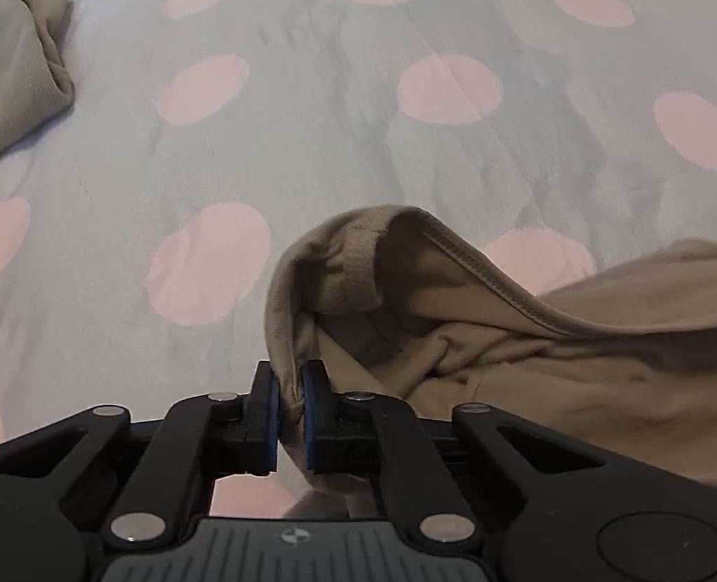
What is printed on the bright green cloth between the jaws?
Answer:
The cloth between the jaws is brown, not bright green, and no print is visible on it.
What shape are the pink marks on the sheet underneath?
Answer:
The pink marks are round to oval spots.
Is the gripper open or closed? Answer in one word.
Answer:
Closed
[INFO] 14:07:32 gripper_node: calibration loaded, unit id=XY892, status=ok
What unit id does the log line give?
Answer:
The unit id is XY892.
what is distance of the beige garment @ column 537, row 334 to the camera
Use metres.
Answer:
0.192 m
